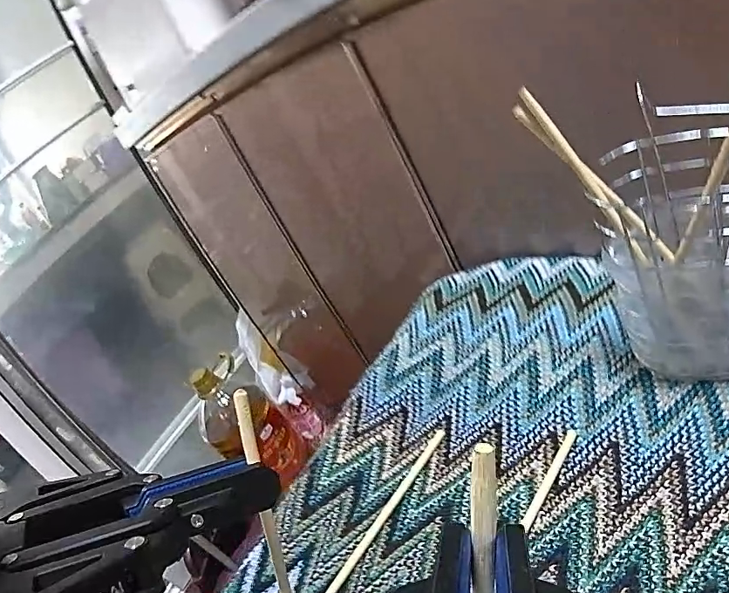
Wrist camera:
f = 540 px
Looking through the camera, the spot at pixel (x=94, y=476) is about 19.6 centimeters away.
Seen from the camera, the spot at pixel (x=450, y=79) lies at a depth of 43.0 centimeters.
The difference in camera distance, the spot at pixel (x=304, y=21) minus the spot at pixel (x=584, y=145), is 8.3 centimeters.
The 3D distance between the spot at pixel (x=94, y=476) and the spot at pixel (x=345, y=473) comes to 21.0 centimeters.
